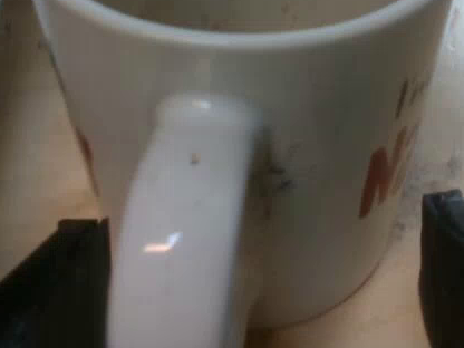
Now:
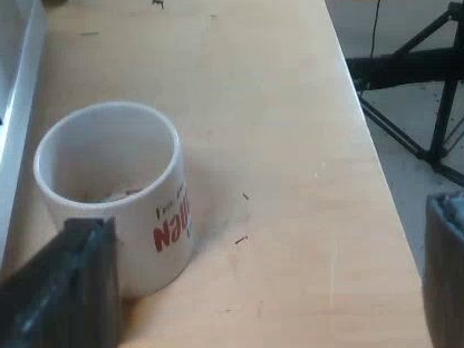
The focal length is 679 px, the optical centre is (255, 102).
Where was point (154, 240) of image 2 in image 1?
[365, 181]
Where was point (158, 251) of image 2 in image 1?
[361, 215]
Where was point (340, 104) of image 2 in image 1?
out of view
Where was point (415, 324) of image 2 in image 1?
out of view
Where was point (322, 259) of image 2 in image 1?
out of view
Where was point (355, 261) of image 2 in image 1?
out of view
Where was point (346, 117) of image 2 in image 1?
out of view
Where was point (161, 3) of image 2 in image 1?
out of view
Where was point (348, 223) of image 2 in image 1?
out of view
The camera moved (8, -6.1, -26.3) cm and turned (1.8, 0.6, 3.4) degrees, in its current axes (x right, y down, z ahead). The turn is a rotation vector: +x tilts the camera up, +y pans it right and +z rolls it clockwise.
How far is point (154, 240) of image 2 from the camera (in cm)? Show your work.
Same point in image 1: (365, 181)
Lens distortion: small
Corrected for the turn = (365, 181) rotated by (-1.8, -0.6, -3.4) degrees = (363, 196)
Parallax in x = 363 - 154 = 209 px
Pixels from centre = 363 - 255 = 108 px
Depth = (focal length * move right - pixels from centre * move ahead) / parallax = (679 * 8 - 108 * (-26.3)) / 209 = (5432 - (-2840.4)) / 209 = 8272.4 / 209 = 39.6 cm
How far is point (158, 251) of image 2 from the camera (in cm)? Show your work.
Same point in image 1: (361, 215)
Lens distortion: small
Corrected for the turn = (361, 215) rotated by (-1.8, -0.6, -3.4) degrees = (361, 231)
Parallax in x = 361 - 158 = 203 px
Pixels from centre = 361 - 255 = 106 px
Depth = (focal length * move right - pixels from centre * move ahead) / parallax = (679 * 8 - 106 * (-26.3)) / 203 = (5432 - (-2787.8)) / 203 = 8219.8 / 203 = 40.5 cm
